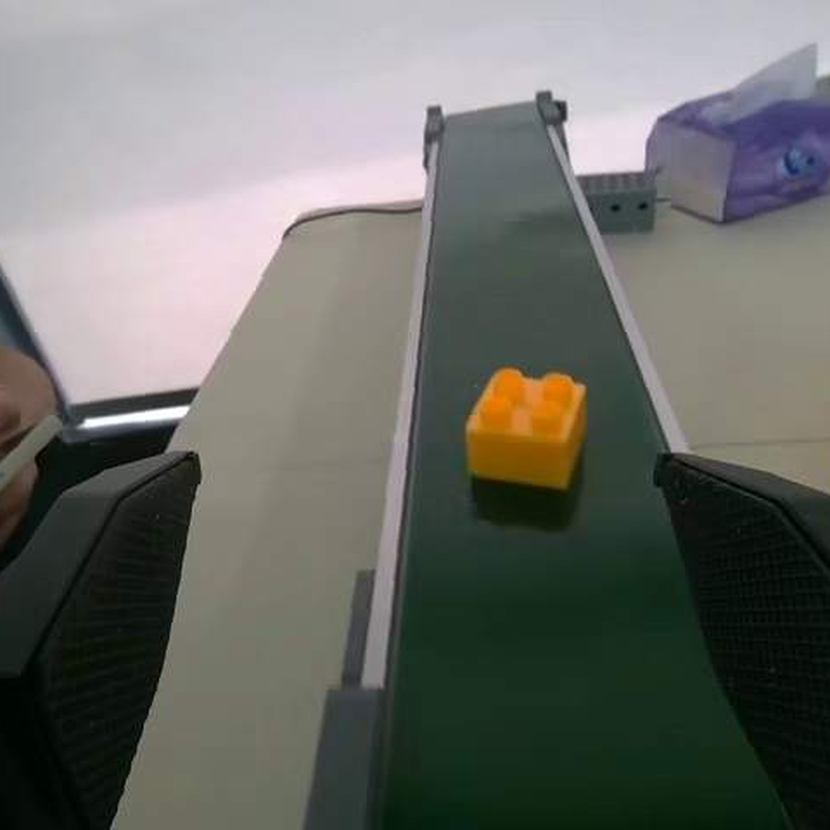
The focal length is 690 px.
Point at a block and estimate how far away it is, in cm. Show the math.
Pixel: (526, 424)
Edges: (469, 418), (584, 435)
Apparent size = sqrt((584 - 469)**2 + (435 - 418)**2) = 116 px
Physical size ~ 3.6 cm
Depth = focal length * physical size / apparent size = 690 * 3.6 / 116 = 21.4 cm
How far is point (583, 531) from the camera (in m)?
0.192
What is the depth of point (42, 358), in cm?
109.5
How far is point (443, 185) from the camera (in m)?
0.475
